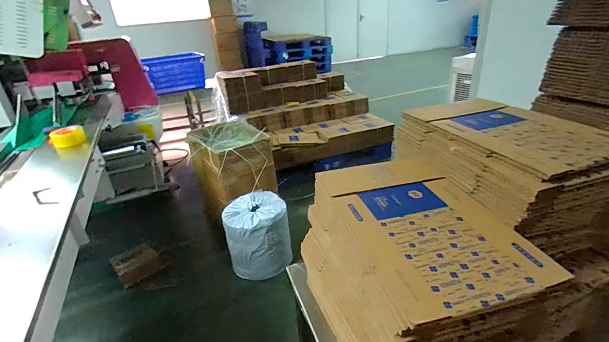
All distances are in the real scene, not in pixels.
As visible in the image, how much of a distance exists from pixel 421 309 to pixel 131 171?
79.43 inches

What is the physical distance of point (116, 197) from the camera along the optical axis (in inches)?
73.78

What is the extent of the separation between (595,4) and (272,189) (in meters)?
1.688

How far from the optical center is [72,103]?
210.9cm

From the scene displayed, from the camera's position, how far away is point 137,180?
204.2 centimetres

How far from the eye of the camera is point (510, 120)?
61.6 cm

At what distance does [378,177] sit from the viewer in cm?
56.2

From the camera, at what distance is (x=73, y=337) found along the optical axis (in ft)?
4.899

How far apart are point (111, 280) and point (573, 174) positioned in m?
2.085

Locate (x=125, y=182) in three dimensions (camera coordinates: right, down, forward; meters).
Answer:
(-1.066, 0.068, 1.969)

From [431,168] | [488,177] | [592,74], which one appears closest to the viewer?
[488,177]

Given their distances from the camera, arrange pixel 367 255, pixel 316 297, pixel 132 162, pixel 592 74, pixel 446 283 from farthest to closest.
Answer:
pixel 132 162
pixel 592 74
pixel 316 297
pixel 367 255
pixel 446 283

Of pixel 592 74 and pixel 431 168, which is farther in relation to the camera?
pixel 592 74

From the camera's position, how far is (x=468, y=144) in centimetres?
54.3

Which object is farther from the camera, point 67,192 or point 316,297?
point 67,192

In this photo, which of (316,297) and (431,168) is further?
(316,297)

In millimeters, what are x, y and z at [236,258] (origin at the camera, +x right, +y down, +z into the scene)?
(-358, 463, 1755)

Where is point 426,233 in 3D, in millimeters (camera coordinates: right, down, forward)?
(167, 86, 455)

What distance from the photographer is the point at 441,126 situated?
1.966 ft

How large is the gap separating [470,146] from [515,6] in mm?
1274

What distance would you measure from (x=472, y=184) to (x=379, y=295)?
25.4cm

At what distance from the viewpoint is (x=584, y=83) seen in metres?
0.785

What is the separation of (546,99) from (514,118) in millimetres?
385
